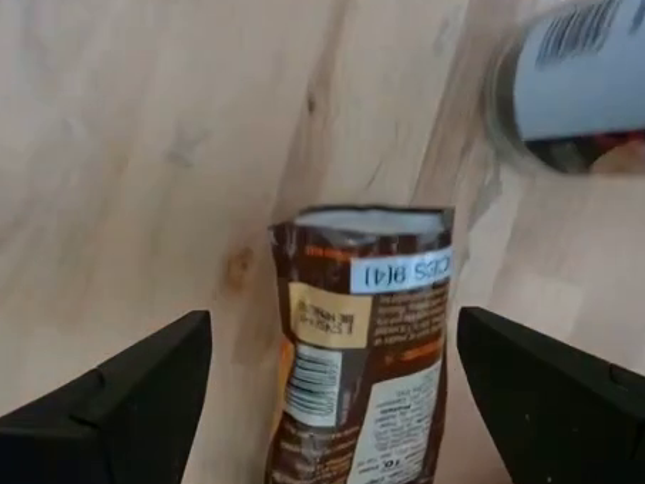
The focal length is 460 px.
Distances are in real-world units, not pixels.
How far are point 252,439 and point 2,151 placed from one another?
0.124 metres

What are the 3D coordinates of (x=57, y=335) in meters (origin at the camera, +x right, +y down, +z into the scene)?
(-0.080, 0.028, 0.133)

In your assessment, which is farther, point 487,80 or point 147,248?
point 487,80

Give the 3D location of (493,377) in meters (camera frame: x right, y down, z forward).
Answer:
(0.033, 0.027, 0.092)

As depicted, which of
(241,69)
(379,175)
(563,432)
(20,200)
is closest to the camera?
(563,432)

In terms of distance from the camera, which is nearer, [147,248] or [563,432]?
[563,432]

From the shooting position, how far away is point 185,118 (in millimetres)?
140

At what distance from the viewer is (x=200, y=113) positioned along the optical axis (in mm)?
141

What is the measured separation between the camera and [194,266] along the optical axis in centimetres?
14.8

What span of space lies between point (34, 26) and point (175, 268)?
0.079 metres

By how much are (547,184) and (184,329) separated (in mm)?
174

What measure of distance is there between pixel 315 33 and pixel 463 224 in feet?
0.303

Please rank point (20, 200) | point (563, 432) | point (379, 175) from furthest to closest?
point (379, 175) > point (20, 200) > point (563, 432)

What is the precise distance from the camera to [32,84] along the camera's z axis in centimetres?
12.2

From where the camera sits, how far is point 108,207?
0.441 feet

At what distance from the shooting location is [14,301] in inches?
5.01

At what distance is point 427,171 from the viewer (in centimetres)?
17.9

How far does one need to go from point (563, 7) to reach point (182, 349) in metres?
0.168

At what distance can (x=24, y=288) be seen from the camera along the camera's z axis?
0.128 m

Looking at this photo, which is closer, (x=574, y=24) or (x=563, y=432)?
(x=563, y=432)

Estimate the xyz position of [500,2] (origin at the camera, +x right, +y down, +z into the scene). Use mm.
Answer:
(68, -92, 181)

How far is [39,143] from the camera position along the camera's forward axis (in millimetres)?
124

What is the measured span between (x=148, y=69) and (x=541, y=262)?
177 mm
